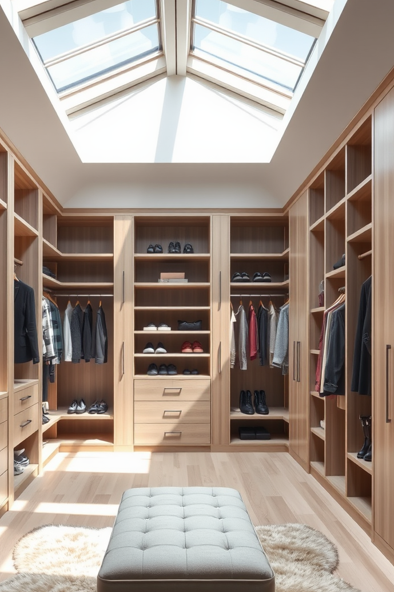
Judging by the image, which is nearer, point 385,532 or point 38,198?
point 385,532

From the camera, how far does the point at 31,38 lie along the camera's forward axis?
309 centimetres

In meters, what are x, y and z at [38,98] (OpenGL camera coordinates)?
(-1.04, 1.29, -3.43)

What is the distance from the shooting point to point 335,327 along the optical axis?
3.68 m

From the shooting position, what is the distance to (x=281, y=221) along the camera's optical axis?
225 inches

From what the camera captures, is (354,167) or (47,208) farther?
(47,208)

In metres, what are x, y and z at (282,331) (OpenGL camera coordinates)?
(0.86, -0.36, -5.24)

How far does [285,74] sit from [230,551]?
334 centimetres

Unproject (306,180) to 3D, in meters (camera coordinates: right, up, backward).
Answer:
(0.95, 0.99, -4.59)

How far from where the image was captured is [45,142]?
4020mm

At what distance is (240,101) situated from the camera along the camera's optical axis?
4.71 meters

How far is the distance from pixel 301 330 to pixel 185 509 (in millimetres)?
2727

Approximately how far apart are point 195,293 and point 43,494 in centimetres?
278

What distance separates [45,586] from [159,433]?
114 inches

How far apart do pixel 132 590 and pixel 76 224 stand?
178 inches

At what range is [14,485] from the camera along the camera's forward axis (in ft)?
11.6

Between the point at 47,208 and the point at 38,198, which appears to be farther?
the point at 47,208

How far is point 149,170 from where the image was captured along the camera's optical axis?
506 centimetres

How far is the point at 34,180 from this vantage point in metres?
4.19

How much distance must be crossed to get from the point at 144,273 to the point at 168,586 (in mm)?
4314

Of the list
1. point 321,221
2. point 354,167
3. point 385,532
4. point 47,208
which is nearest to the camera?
point 385,532

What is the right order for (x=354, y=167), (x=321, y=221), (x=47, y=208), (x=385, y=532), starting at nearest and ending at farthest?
(x=385, y=532) < (x=354, y=167) < (x=321, y=221) < (x=47, y=208)

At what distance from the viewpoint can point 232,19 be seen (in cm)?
363
